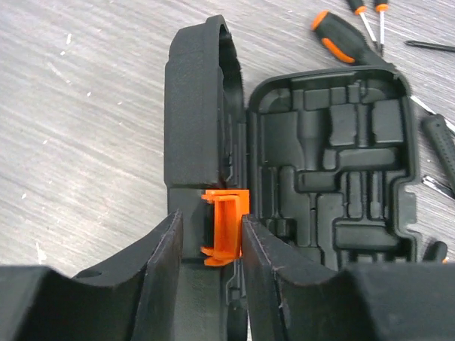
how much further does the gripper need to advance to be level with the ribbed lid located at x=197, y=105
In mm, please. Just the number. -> 50
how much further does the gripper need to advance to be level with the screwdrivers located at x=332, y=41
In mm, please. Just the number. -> 222
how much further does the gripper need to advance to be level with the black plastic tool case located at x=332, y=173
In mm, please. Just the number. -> 102
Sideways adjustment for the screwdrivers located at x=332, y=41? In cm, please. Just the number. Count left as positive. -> -12
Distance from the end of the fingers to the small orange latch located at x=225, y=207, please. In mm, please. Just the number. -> 12
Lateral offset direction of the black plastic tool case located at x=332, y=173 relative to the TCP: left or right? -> right
